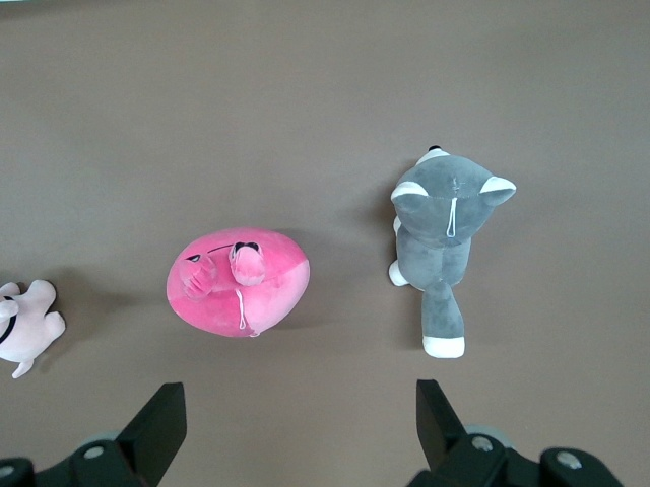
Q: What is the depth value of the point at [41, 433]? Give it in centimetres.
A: ~63.4 centimetres
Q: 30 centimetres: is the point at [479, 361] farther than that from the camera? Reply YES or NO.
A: YES
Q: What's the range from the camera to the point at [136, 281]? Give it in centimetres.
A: ~61.6 centimetres
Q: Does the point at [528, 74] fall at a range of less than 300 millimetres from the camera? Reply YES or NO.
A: NO
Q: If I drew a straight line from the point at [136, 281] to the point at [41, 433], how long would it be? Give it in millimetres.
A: ~300 millimetres
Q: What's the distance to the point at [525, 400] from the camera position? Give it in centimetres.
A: ~61.1 centimetres
